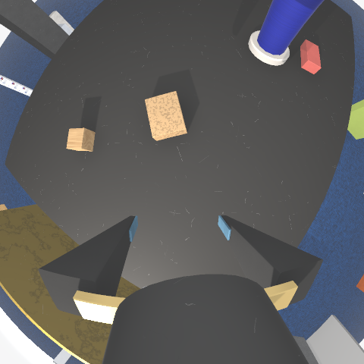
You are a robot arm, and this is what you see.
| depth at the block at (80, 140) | 266 millimeters |
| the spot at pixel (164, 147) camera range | 293 millimeters |
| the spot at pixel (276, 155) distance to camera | 277 millimeters |
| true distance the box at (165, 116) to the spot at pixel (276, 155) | 201 millimeters |
